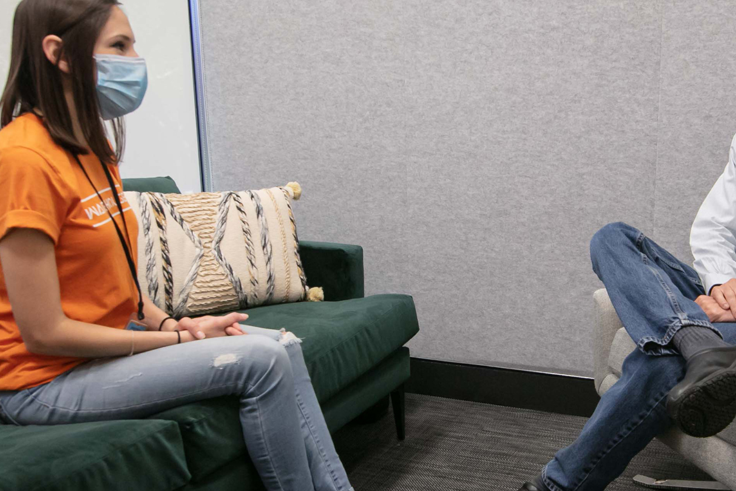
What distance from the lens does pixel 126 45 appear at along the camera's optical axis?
1.50 metres

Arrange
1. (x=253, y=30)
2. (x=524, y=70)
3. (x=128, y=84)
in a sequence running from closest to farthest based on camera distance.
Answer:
(x=128, y=84) < (x=524, y=70) < (x=253, y=30)

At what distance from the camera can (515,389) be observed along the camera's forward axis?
252cm

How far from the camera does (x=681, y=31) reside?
2117 millimetres

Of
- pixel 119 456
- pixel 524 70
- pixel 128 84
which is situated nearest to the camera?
pixel 119 456

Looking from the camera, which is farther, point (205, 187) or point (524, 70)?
point (205, 187)

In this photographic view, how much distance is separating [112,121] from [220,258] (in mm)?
563

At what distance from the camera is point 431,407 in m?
2.58

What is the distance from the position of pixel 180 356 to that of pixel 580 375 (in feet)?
4.89

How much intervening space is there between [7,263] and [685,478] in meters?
1.71

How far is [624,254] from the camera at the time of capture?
5.53 feet

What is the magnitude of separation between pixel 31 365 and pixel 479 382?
1582mm

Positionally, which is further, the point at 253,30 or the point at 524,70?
the point at 253,30

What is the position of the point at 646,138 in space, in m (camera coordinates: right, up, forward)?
(0.89, 0.34, 2.21)

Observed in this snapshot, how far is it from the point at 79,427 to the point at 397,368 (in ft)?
3.58

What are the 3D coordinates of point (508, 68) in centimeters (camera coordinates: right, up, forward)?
(47, 59, 239)

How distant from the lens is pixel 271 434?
58.4 inches

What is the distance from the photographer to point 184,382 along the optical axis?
1422mm

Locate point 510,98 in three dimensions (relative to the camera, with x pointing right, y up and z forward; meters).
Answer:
(0.48, 0.49, 2.40)

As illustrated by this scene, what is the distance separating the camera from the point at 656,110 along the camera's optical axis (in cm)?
218

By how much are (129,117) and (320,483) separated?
1713 mm

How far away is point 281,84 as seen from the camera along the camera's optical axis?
9.18ft
